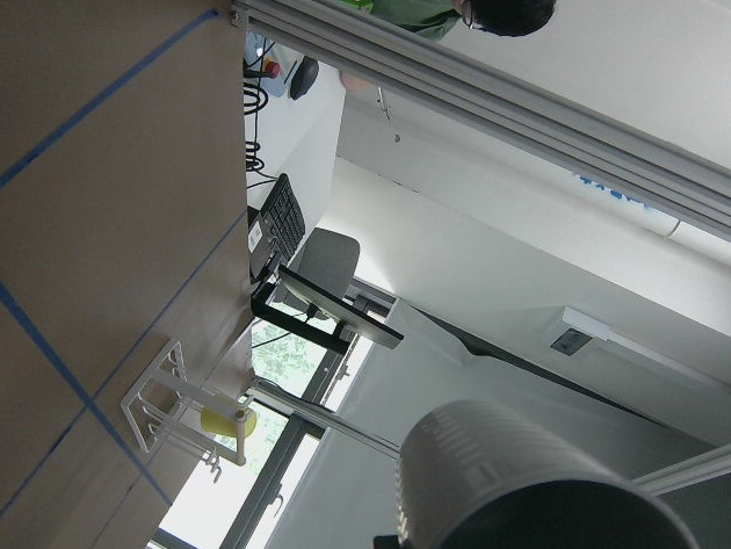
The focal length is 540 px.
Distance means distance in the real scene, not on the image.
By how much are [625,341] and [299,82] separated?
2218 mm

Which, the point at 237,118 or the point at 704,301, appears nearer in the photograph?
the point at 237,118

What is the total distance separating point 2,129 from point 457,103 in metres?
0.415

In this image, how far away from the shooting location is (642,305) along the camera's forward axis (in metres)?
2.466

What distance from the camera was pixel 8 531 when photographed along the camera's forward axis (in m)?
0.664

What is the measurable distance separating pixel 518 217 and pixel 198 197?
6.644 feet

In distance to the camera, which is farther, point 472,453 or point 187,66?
point 187,66

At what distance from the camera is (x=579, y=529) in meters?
0.187

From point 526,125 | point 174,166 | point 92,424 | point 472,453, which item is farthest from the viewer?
point 92,424

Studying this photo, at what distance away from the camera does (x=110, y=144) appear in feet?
1.725

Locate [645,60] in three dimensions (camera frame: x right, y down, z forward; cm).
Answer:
(121.0, -92.3, 232.8)

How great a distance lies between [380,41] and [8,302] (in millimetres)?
436

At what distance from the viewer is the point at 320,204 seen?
185.6 cm

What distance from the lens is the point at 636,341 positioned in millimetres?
2672

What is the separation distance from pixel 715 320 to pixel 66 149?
105.70 inches

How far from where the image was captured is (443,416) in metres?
0.178

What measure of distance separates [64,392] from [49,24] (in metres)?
0.429

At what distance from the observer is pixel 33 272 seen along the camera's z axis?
50.2 centimetres

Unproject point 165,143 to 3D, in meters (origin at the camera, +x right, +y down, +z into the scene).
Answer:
(-0.227, -0.149, 0.613)

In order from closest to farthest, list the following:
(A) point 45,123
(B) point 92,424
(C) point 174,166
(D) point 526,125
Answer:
(A) point 45,123 → (D) point 526,125 → (C) point 174,166 → (B) point 92,424

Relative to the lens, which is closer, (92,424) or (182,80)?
(182,80)

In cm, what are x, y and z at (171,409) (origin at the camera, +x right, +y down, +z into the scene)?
(-37.4, 25.9, 103.8)

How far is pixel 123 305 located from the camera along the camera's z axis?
0.687m
